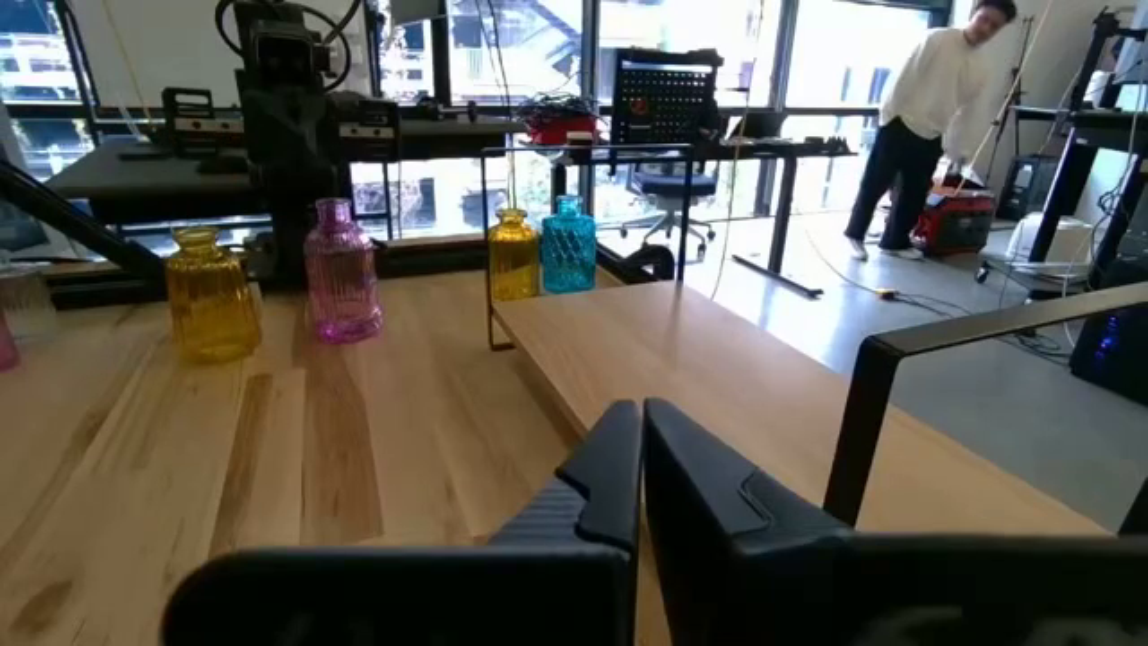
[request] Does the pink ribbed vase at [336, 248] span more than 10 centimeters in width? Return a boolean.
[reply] False
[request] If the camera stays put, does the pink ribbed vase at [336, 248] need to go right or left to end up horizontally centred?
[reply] Right
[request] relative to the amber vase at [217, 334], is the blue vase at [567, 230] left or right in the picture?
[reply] Right
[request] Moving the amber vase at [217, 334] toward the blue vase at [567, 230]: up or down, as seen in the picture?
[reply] Up
